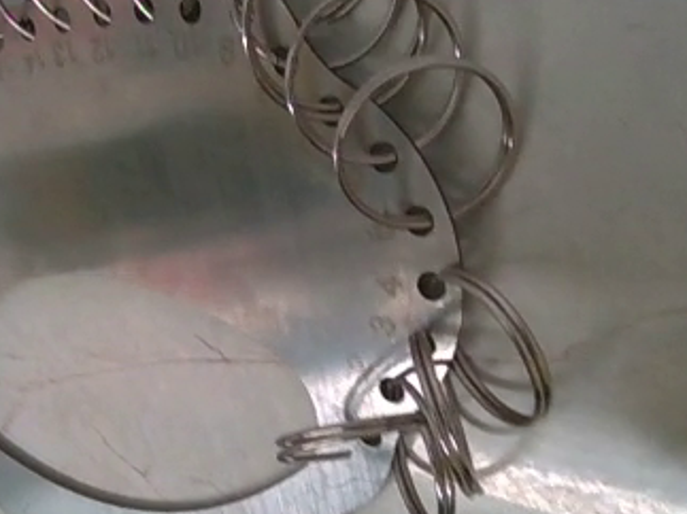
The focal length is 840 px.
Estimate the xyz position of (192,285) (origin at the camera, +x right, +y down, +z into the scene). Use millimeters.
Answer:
(-27, 5, 145)

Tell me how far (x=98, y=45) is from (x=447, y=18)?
0.200 ft

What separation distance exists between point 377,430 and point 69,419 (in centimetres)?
8.1

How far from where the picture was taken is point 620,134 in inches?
4.00

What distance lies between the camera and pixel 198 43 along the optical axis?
0.415ft

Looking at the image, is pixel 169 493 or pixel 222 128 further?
pixel 169 493

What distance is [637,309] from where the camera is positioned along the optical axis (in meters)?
0.105

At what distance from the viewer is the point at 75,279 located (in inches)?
6.39

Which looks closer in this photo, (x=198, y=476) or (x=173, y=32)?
(x=173, y=32)

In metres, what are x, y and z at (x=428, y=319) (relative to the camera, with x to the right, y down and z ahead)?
(0.012, 0.009, 0.120)

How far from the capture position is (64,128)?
148 millimetres

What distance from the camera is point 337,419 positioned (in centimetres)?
13.4

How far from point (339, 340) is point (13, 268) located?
81 millimetres

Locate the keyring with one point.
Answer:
[137, 221]

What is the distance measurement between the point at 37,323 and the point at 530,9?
12.1 cm

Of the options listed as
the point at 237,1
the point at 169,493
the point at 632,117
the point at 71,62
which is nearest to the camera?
the point at 632,117

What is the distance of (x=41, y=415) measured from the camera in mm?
182

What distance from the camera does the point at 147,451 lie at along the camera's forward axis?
0.164 meters
